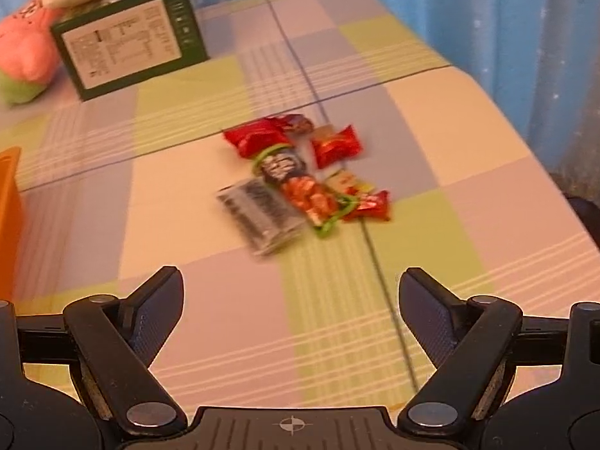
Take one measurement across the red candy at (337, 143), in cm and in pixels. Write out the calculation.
Real size ≈ 4.3 cm
Opposite edges: (314, 152), (356, 136)
Size in pixels = √((356 − 314)² + (152 − 136)²) = 45 px
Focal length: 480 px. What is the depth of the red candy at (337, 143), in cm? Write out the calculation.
Depth = focal length × real size / size in pixels = 480 × 4.3 / 45 = 45.9 cm
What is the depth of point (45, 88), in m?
0.73
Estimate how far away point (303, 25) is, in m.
0.70
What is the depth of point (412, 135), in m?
0.47
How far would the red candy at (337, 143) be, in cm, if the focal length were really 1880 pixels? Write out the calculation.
Depth = focal length × real size / size in pixels = 1880 × 4.3 / 45 = 179.6 cm
